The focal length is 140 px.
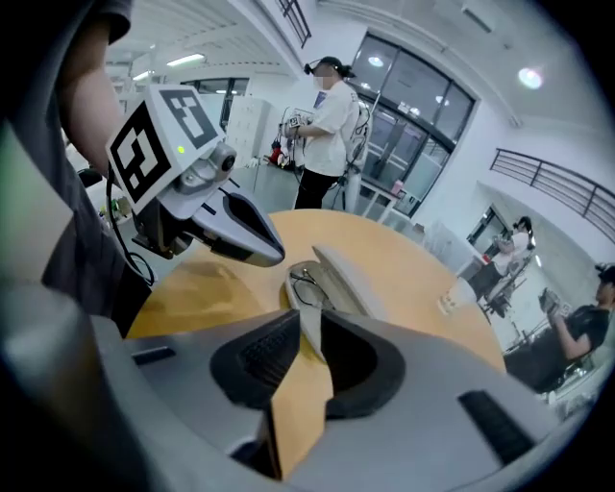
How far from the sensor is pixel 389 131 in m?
2.90

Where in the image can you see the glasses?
(301, 284)

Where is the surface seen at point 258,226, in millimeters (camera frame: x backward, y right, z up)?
(-165, -58, 17)

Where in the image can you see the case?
[338,277]

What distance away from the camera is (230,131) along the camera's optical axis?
314.2 centimetres

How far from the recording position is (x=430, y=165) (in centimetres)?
299.8

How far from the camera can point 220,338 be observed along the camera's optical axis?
55 mm

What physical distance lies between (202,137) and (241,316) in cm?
20.6

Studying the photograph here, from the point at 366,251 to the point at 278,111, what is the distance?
170.09 inches

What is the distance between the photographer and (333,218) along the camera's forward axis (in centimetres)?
46.0

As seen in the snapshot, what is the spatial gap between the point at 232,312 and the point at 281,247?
0.11 m

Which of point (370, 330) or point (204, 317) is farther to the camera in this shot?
point (204, 317)

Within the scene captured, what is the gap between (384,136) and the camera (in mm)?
3016

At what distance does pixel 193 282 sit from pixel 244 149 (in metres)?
4.37

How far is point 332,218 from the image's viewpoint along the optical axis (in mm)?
455

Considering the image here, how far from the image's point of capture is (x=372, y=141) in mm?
3184

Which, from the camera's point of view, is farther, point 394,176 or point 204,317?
point 394,176

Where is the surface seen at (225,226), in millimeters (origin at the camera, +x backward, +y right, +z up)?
(-118, -74, 13)

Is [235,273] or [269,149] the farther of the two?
[269,149]
